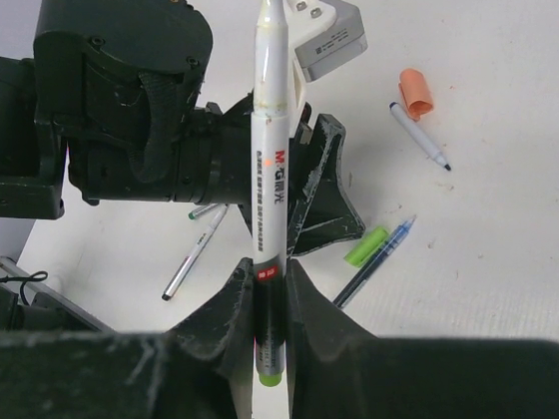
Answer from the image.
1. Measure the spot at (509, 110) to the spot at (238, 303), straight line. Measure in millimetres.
That's roughly 302 mm.
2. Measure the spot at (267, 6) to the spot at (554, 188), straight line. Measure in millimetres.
That's roughly 269 mm.
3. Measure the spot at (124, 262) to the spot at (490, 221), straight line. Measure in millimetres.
That's roughly 433 mm.
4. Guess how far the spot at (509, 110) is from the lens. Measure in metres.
The camera is 0.307 m from the spot at (509, 110).
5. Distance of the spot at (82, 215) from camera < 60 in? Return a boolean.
True
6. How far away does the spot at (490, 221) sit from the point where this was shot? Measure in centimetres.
The spot at (490, 221) sits about 28.6 cm away.
